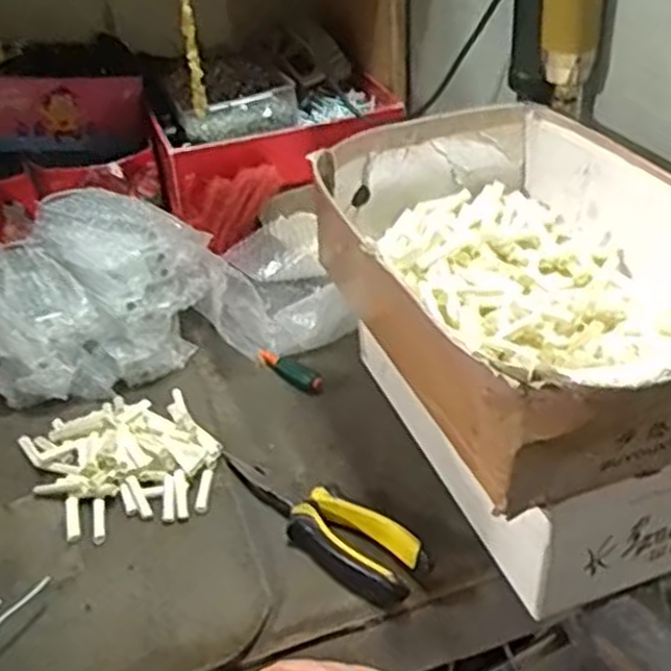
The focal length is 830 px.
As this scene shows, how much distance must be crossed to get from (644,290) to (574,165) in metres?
0.112

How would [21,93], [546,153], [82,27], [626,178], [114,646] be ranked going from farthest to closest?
[82,27], [21,93], [546,153], [626,178], [114,646]

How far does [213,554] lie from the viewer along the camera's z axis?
546mm

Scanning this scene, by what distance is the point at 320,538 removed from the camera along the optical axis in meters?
0.534

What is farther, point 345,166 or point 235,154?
point 235,154

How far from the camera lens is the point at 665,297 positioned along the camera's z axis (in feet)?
1.729

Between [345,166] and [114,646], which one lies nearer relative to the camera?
[114,646]

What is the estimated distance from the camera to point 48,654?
0.490 metres

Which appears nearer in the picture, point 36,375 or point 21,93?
point 36,375

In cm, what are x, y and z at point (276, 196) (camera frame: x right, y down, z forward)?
(-5.9, -13.9, 83.2)

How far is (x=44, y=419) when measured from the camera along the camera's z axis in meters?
0.654

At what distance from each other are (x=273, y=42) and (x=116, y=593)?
2.381 ft

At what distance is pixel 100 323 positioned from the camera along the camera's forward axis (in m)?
0.674

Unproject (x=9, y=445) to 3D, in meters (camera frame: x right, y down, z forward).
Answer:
(-0.253, 0.085, 0.635)

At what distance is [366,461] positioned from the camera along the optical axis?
0.613 meters

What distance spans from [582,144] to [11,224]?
1.851 ft

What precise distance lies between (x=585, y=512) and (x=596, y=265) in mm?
189

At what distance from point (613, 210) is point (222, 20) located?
1.824ft

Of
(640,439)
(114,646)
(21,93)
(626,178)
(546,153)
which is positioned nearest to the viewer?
(640,439)

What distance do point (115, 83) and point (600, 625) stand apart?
0.710 m

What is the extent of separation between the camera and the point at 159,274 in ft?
2.230

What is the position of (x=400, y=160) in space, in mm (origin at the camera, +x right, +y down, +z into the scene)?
(48, -129, 618)

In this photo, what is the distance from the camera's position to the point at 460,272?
1.813ft
